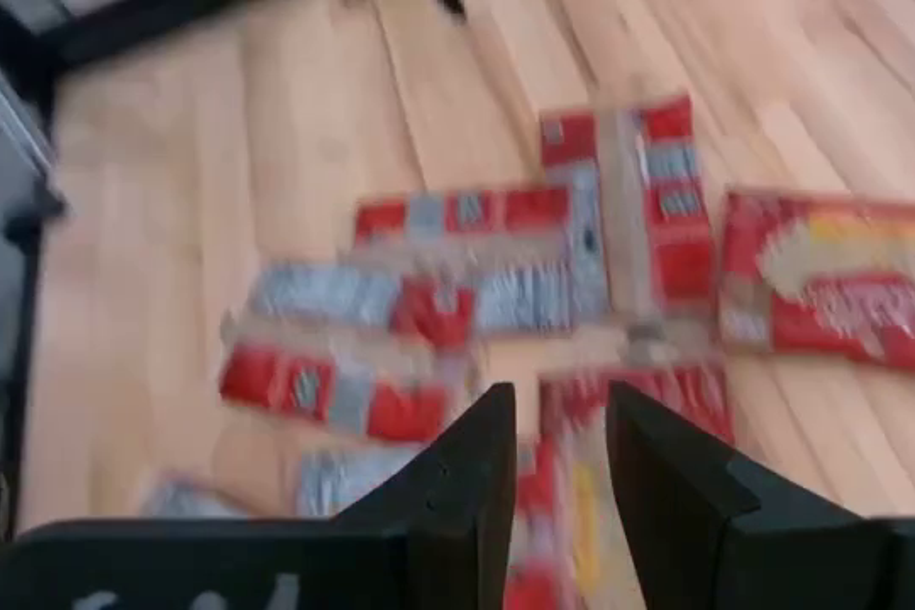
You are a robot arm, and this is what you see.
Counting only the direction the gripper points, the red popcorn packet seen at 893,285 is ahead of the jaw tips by 19.0 centimeters.
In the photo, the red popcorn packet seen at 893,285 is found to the right of the gripper.
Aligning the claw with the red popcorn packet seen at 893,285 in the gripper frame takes 19.8 centimeters right and 3.7 centimeters down.
